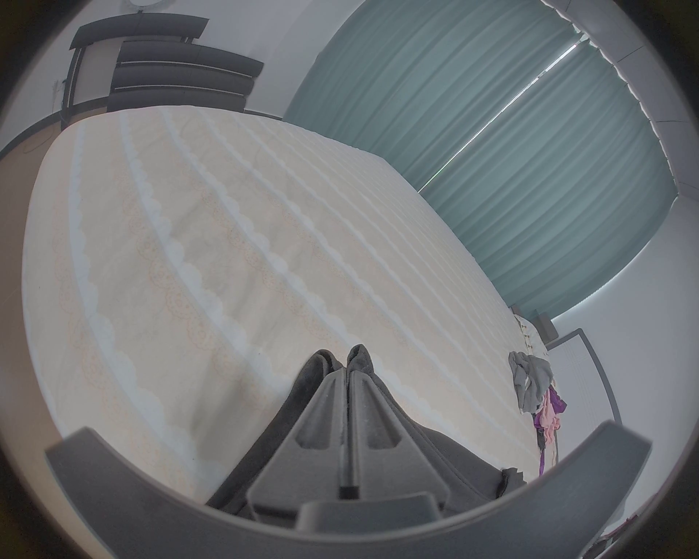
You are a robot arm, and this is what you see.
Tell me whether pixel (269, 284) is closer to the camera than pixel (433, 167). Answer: Yep.
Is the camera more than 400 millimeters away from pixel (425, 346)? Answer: Nope.
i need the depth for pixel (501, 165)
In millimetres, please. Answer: 1013 millimeters or so.
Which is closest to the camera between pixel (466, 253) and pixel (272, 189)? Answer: Pixel (272, 189) sits closer.
